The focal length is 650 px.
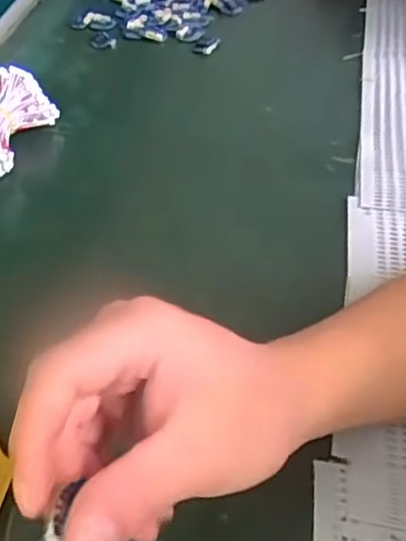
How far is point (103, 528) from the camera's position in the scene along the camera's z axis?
0.20 meters

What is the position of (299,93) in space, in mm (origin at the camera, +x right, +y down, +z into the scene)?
(81, -155, 565)

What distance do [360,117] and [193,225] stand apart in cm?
16.4

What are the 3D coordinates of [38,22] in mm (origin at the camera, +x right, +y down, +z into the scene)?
(-178, -270, 657)

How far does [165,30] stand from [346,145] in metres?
0.25

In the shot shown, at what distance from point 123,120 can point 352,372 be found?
340 millimetres

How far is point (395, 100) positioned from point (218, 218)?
0.603 feet

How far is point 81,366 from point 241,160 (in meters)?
0.34

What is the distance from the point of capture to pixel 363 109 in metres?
0.54

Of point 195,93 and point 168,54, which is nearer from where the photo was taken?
point 195,93

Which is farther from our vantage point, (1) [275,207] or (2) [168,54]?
(2) [168,54]

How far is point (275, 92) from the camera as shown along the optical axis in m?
0.56

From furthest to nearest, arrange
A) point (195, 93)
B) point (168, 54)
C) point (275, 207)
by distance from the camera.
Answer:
point (168, 54) > point (195, 93) > point (275, 207)

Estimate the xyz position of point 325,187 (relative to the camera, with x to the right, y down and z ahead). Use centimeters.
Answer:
(8.9, -6.5, 49.9)

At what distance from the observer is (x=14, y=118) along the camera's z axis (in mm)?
524

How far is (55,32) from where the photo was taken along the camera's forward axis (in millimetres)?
661

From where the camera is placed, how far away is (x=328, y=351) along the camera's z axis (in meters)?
0.28

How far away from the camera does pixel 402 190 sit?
472 mm

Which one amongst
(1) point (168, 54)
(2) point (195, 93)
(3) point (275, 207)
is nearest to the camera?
(3) point (275, 207)

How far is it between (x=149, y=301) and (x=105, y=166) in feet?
0.98

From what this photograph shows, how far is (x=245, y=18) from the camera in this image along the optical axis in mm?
668

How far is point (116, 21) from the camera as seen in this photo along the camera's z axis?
675 millimetres
